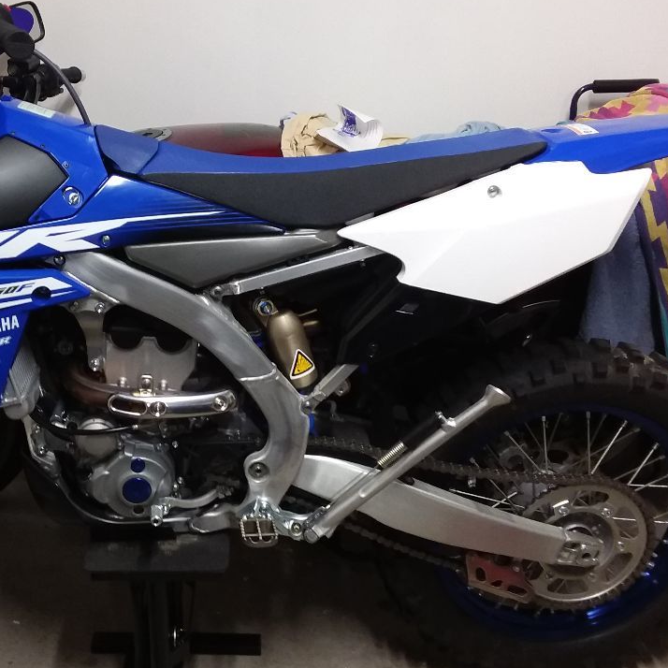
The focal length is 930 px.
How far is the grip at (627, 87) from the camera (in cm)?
186.4
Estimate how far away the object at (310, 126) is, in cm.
201.2
